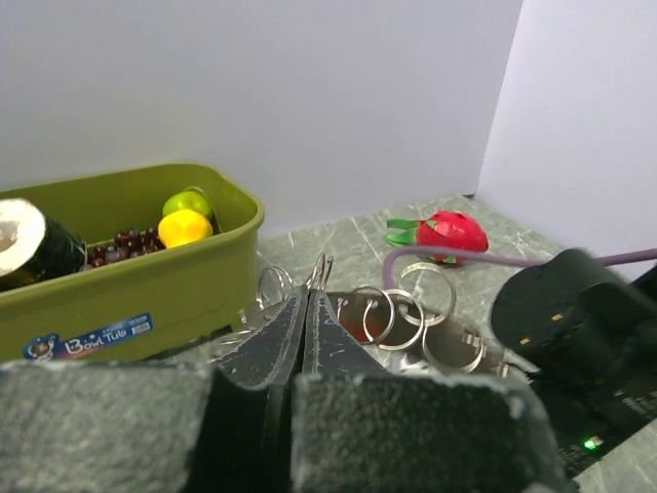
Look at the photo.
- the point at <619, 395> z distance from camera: 234mm
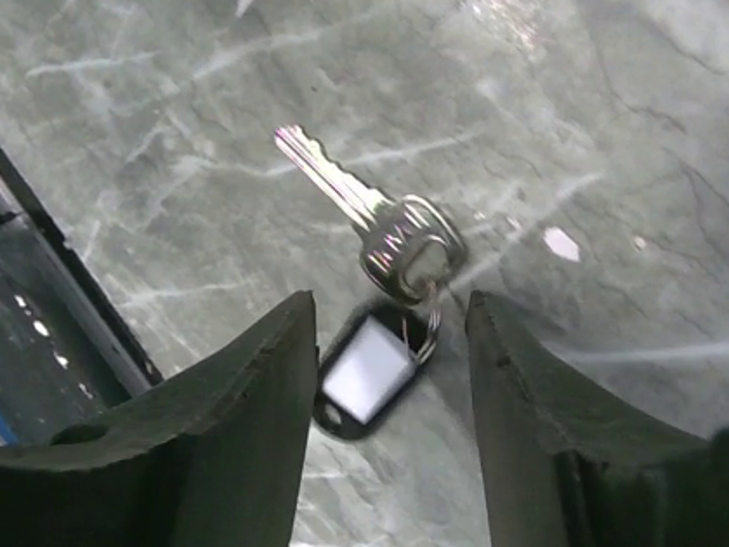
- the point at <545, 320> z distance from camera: 143mm
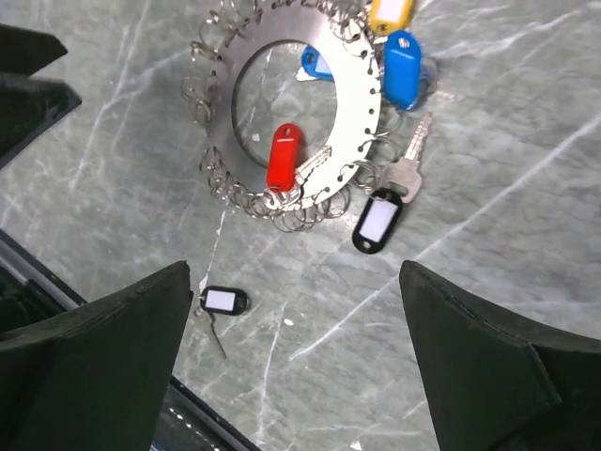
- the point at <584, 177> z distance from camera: 185mm
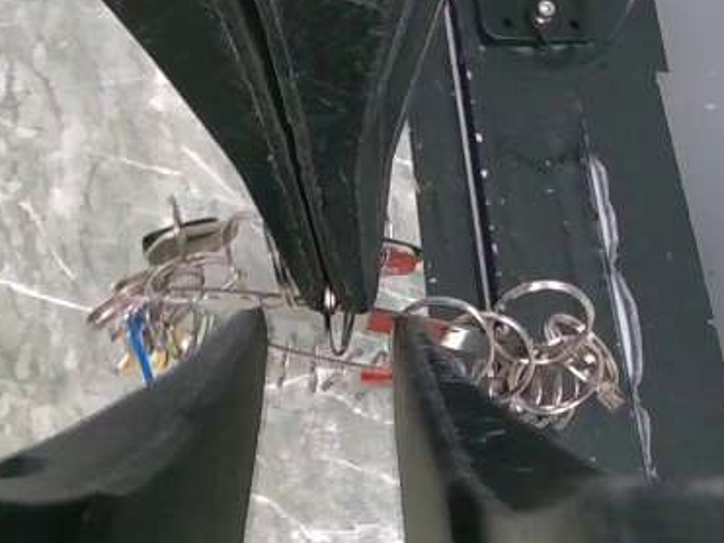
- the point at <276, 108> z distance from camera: 110mm
